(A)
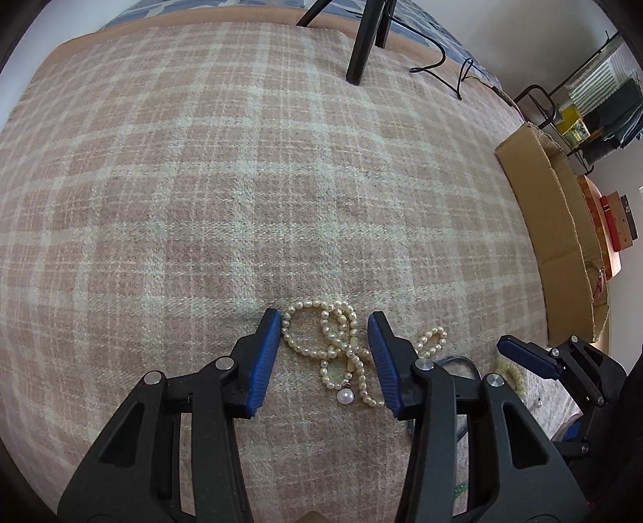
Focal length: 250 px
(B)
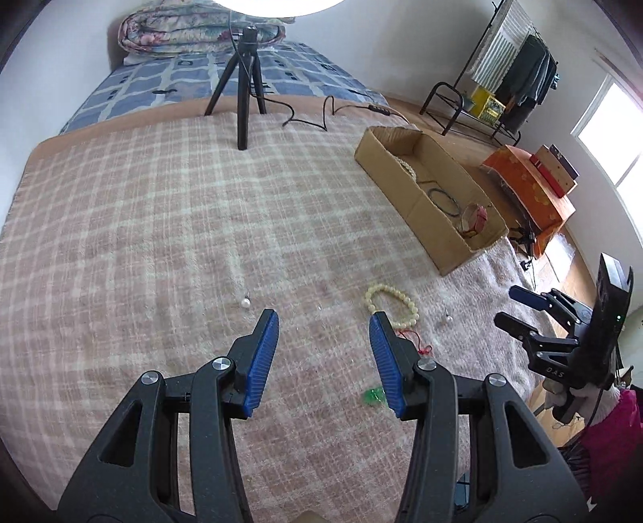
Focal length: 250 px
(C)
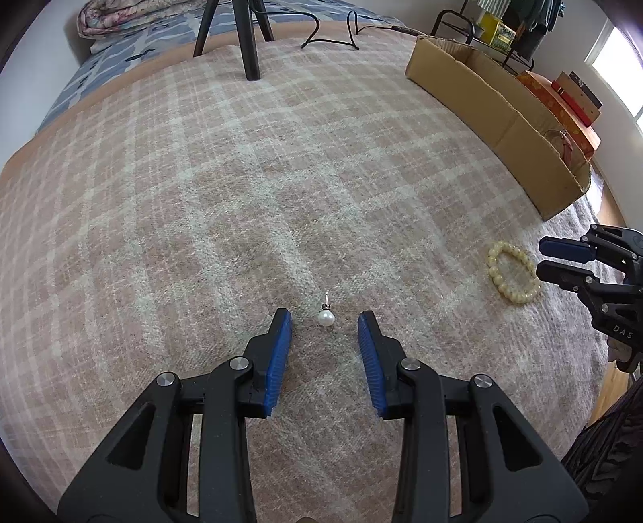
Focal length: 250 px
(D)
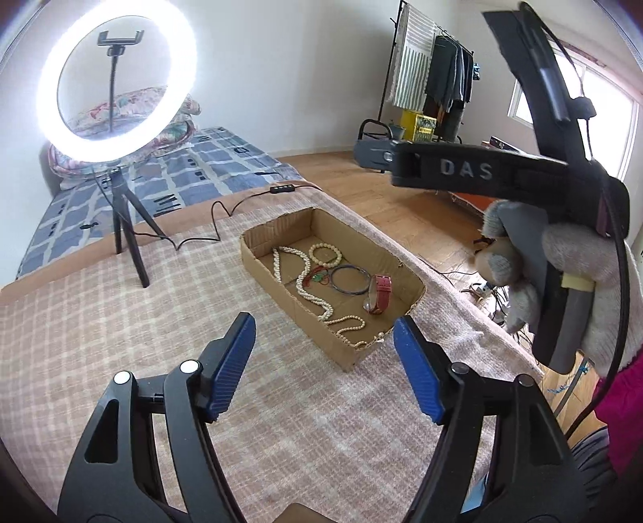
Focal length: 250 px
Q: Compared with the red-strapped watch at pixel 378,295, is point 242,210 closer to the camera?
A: nope
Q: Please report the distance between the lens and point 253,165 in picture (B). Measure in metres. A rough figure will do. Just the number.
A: 0.33
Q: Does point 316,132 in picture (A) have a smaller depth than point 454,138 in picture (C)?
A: yep
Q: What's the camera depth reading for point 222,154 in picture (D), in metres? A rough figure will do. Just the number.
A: 0.91
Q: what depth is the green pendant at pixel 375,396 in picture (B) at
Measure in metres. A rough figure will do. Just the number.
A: 0.21
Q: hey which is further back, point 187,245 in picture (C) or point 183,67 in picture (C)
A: point 183,67 in picture (C)
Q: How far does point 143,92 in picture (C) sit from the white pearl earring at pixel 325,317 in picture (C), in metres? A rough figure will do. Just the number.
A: 0.32
